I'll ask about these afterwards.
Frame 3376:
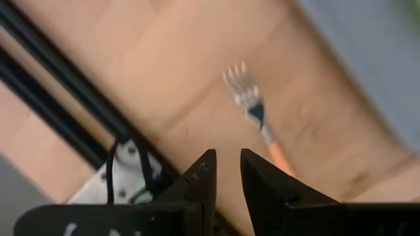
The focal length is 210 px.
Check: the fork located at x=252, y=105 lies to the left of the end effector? No
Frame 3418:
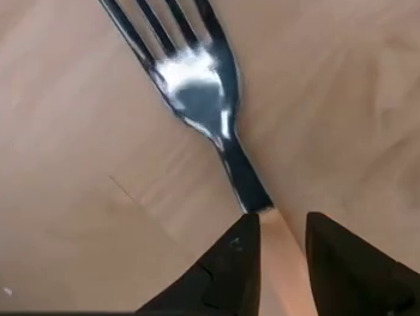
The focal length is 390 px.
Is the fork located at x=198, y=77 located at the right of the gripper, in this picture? No
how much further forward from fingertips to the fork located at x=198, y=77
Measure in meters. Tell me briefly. Something like 0.022 meters.
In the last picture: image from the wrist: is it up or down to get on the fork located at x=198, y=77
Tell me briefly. Looks like up.
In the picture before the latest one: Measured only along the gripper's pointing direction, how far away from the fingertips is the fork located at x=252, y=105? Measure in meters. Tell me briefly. 0.136 meters more.
